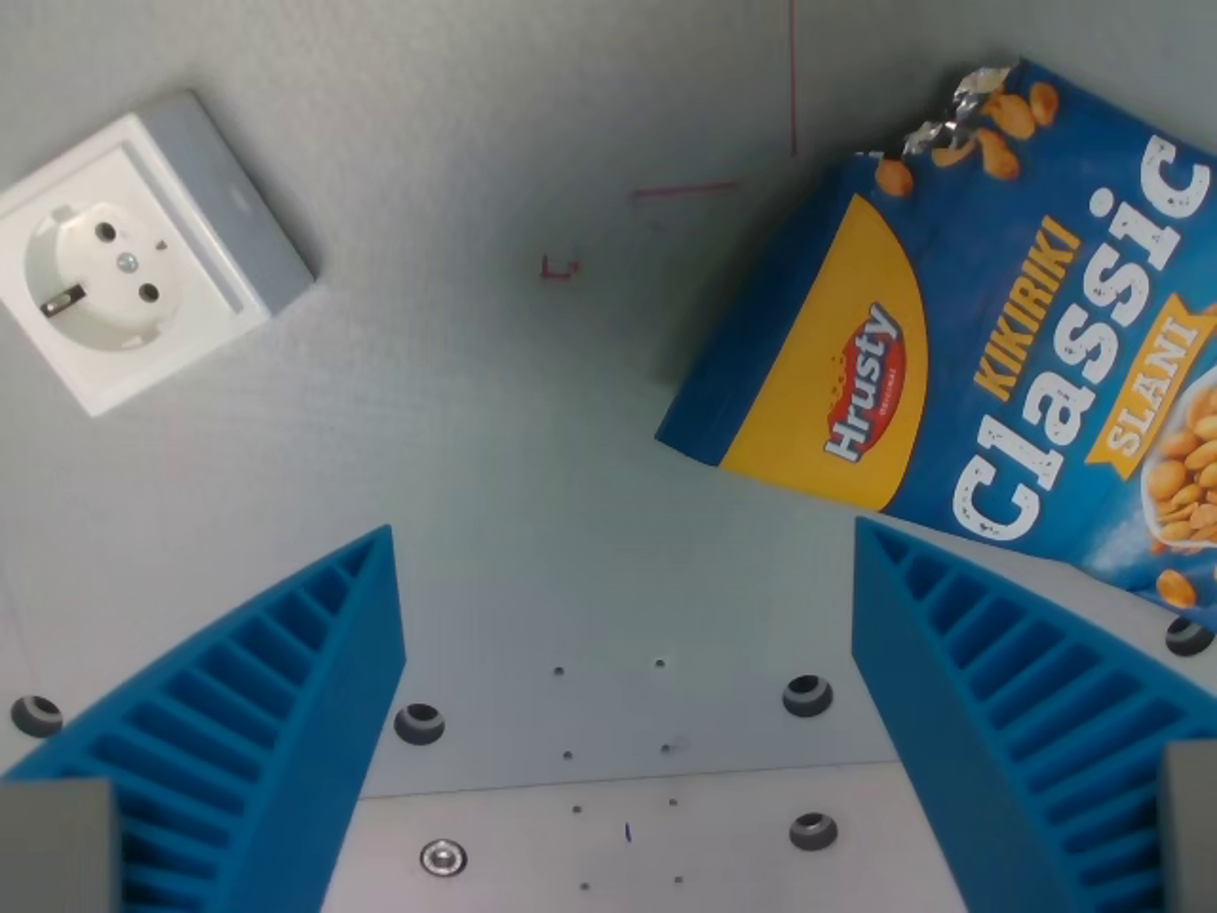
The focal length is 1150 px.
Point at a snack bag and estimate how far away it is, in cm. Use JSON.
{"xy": [989, 324], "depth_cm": 34.4}
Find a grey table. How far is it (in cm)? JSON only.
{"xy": [512, 474], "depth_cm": 38.9}
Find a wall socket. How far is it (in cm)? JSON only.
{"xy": [143, 248], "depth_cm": 31.7}
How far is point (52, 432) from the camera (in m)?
0.378
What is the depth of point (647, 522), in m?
0.398
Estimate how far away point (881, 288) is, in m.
0.336
